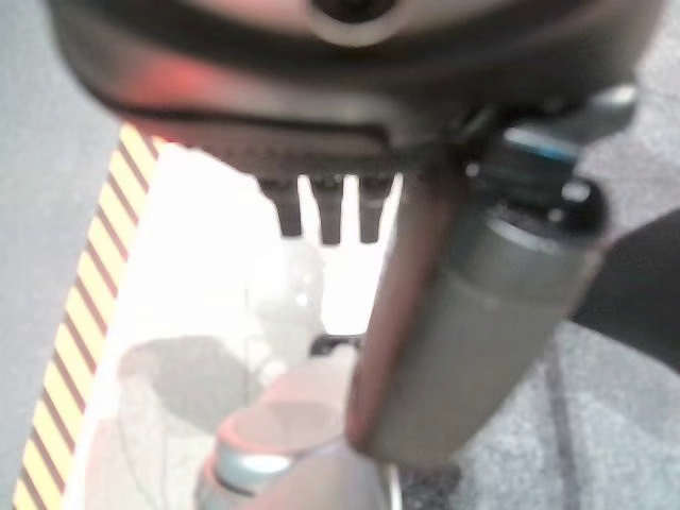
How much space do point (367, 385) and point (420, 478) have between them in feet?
1.561

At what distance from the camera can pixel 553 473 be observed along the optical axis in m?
0.476

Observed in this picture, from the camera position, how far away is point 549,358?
0.500 meters

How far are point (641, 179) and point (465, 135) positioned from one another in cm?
68.0

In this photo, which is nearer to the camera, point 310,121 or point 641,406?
point 310,121

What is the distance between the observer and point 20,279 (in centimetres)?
48.9

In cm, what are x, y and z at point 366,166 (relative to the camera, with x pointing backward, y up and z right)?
(-6.3, 2.0, 0.2)

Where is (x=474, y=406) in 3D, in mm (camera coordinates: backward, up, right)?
(-71, -31, 26)

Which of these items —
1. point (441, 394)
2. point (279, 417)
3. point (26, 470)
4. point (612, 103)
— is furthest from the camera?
point (26, 470)

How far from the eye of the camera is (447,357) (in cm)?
6.4

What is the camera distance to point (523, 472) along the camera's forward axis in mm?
473

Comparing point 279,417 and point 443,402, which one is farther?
point 279,417

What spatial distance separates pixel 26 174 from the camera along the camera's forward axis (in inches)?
19.75

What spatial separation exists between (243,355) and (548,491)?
19.58 inches

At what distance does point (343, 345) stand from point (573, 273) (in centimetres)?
45.2

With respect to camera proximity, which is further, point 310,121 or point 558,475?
point 558,475

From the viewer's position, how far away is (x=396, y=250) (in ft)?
0.227

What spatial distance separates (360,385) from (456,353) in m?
0.031

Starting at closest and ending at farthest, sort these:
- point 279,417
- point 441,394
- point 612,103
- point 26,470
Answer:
point 612,103, point 441,394, point 279,417, point 26,470

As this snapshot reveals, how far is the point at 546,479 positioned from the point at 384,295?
574mm

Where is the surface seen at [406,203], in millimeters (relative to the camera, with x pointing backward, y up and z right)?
(-68, 14, 10)

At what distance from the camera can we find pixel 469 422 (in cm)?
7.5

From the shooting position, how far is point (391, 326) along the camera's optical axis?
0.069 metres
